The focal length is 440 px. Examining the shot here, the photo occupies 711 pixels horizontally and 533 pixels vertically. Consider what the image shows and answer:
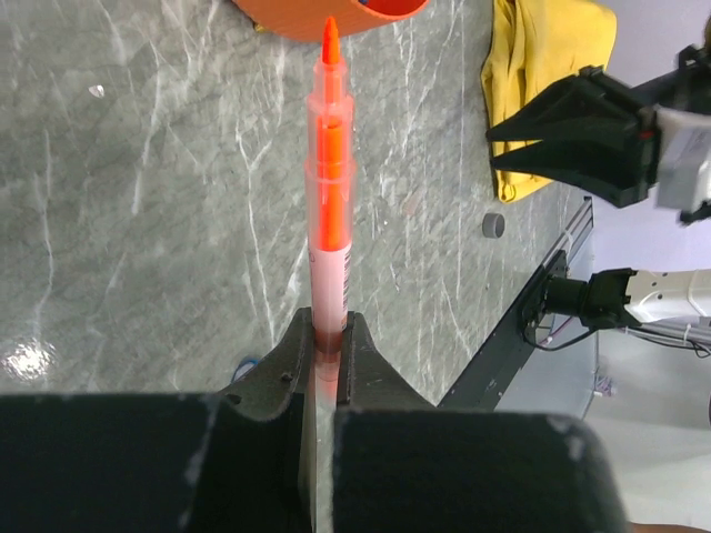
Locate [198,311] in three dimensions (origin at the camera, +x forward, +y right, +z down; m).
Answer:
(0.286, -0.103, 0.028)

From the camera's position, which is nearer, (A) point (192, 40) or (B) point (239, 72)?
(A) point (192, 40)

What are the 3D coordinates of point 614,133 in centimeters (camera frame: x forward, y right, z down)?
(31.4, 19.0, -9.9)

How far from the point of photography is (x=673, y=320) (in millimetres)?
889

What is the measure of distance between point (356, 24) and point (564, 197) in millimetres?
653

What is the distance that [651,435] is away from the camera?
1228 millimetres

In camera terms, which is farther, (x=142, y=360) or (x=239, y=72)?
(x=239, y=72)

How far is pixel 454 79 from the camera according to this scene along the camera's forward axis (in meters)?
0.474

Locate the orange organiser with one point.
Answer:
(334, 14)

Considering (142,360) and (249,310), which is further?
(249,310)

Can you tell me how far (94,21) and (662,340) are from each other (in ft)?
3.584

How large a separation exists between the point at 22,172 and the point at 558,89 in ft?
1.257

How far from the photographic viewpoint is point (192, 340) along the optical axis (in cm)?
28.6

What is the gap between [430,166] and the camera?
460 millimetres

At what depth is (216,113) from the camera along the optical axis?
27.8 centimetres

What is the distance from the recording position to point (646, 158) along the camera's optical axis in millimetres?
314

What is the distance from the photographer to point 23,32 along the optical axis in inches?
7.98

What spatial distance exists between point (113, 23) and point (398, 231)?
283 mm

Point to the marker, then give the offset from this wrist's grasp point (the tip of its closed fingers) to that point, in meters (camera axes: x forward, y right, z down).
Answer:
(330, 179), offset (-0.070, 0.002, -0.034)
